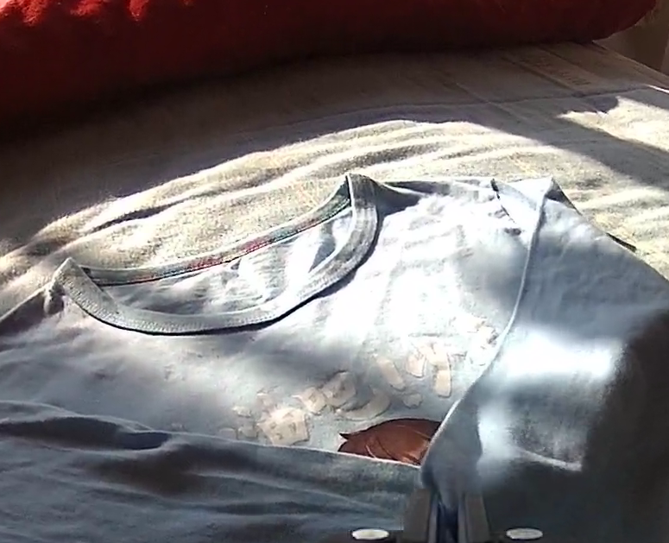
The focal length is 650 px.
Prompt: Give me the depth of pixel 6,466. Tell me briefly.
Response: The camera is separated from pixel 6,466 by 0.235 metres.

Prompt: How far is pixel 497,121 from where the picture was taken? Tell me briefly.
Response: Along the camera's viewing axis, pixel 497,121 is 0.555 metres out.

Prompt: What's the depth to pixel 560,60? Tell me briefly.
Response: Seen from the camera, pixel 560,60 lies at a depth of 0.762 metres.

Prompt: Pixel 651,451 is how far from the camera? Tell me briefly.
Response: In camera coordinates, pixel 651,451 has a depth of 0.216 metres.

